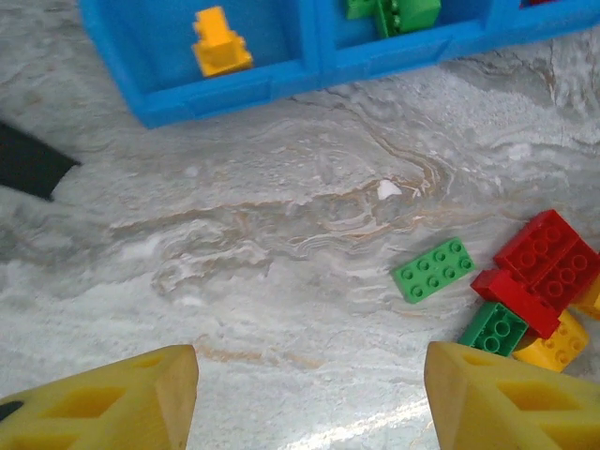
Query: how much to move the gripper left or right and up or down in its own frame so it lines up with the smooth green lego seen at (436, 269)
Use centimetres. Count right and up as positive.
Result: (10.7, -9.4)
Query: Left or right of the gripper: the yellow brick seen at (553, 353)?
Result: right
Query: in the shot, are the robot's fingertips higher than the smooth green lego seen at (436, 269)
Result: no
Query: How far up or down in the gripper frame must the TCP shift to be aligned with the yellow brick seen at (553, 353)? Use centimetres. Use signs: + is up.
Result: -15.5
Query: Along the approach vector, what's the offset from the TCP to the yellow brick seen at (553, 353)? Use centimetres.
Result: 16.0
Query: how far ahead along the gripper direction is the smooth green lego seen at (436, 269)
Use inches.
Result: 7.7
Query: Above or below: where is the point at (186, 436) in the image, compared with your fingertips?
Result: below
